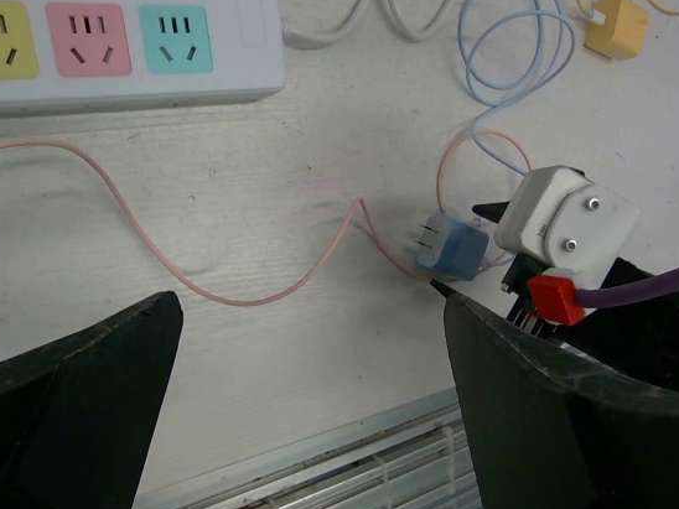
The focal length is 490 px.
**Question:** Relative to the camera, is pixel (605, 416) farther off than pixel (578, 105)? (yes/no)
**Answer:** No.

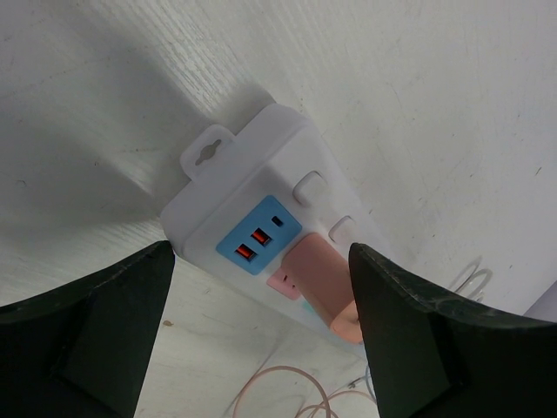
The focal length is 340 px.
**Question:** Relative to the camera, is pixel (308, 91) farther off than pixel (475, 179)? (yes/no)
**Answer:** No.

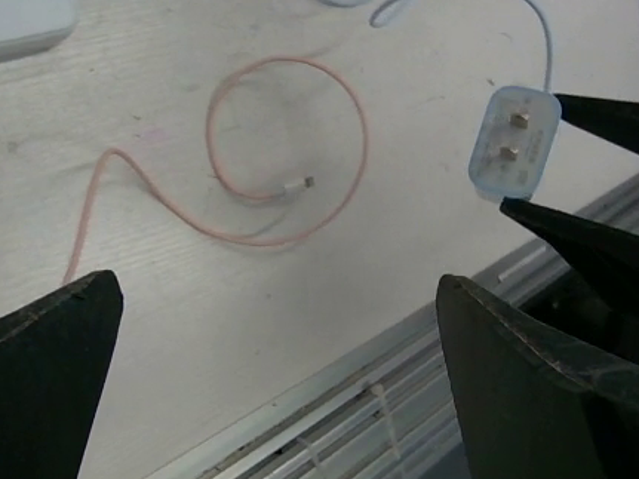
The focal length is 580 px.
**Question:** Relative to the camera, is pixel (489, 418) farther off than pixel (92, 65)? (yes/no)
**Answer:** No.

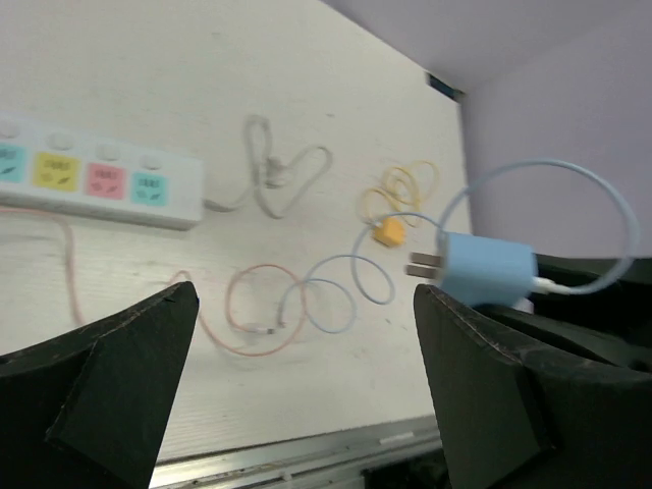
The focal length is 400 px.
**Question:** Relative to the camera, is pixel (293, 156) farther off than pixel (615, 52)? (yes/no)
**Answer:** No.

